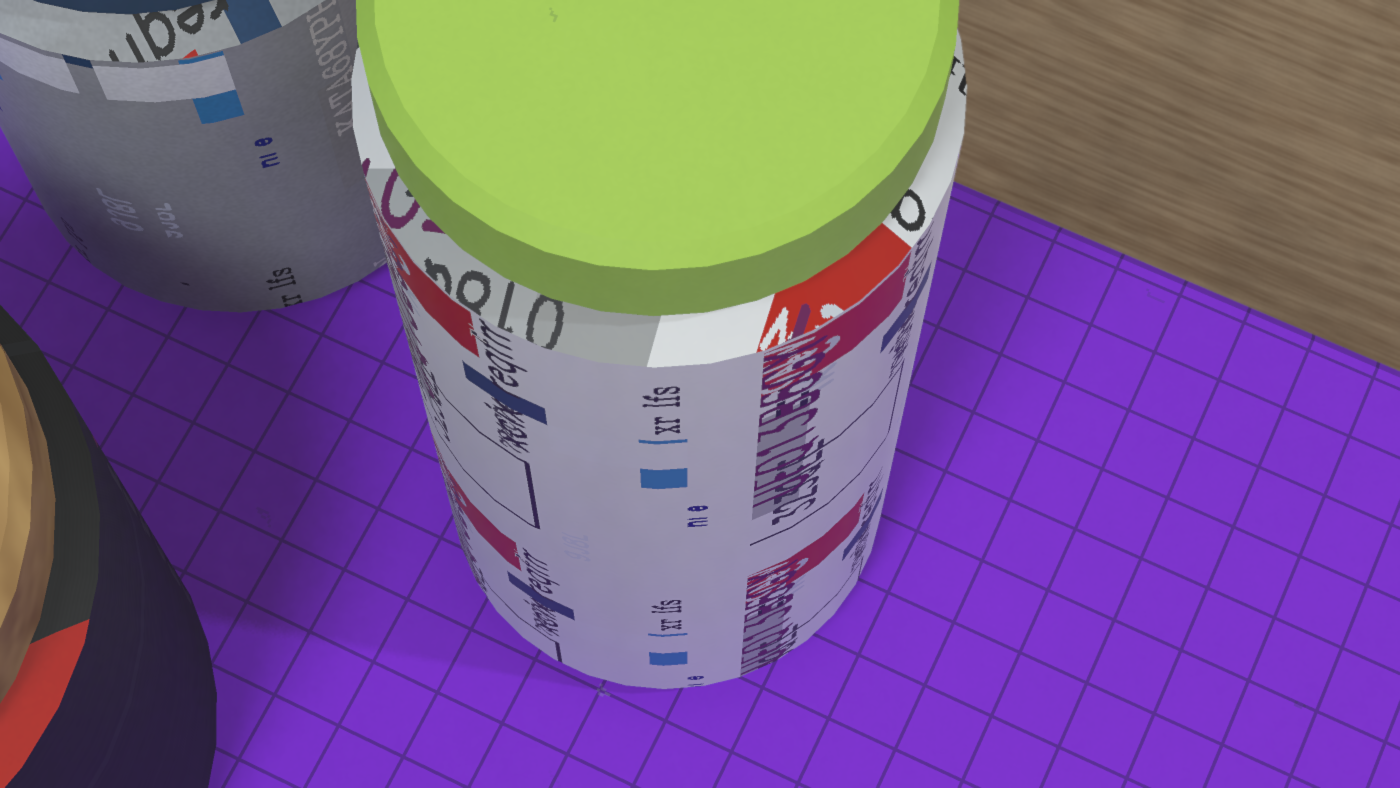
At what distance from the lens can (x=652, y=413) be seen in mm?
270

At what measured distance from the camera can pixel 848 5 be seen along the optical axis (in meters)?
0.251

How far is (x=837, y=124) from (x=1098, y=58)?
980 mm

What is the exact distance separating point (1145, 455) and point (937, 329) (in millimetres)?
38

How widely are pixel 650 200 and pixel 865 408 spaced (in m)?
0.063

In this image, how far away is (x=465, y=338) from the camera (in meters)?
0.270

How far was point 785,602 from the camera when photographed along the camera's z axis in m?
0.349

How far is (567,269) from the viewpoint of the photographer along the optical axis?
0.245 meters

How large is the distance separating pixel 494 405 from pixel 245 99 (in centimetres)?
7.5

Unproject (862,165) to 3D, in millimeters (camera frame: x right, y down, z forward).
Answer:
(16, -22, 244)

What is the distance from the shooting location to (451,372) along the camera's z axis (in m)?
0.286

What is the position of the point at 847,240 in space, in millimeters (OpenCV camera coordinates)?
(15, -15, 252)

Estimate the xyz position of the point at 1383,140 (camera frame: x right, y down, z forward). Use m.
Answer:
(0.317, -0.118, 1.186)

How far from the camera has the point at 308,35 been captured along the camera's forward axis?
330 mm

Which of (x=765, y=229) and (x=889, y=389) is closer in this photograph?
(x=765, y=229)

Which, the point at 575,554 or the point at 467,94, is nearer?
the point at 467,94

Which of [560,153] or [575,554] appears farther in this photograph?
[575,554]

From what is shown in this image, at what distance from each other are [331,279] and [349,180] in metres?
0.028

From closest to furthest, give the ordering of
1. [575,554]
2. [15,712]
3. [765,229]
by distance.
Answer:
1. [765,229]
2. [15,712]
3. [575,554]

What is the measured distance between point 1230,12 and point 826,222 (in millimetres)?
1009

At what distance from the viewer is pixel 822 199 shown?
0.243 meters

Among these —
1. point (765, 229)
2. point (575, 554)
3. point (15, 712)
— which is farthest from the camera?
point (575, 554)

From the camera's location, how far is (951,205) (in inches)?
16.11
